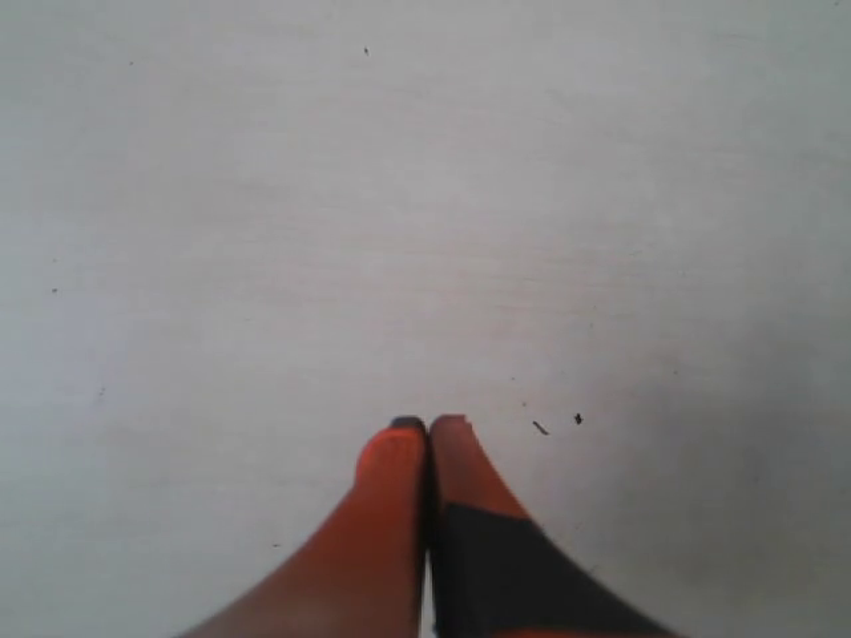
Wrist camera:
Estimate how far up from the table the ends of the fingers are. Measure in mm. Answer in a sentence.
The tips are 142 mm up.
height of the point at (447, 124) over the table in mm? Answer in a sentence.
It's 0 mm up.
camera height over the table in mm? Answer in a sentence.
It's 260 mm up.
